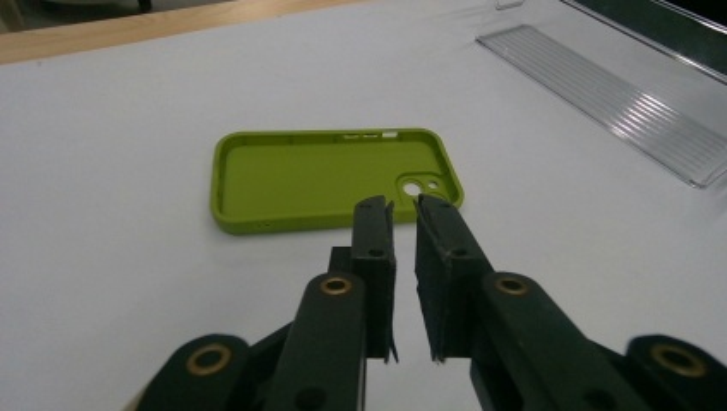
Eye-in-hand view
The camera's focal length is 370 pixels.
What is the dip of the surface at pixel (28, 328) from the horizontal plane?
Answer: 0 deg
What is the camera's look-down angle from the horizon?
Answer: 50 deg
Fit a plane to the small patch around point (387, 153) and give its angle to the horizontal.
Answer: 1 deg
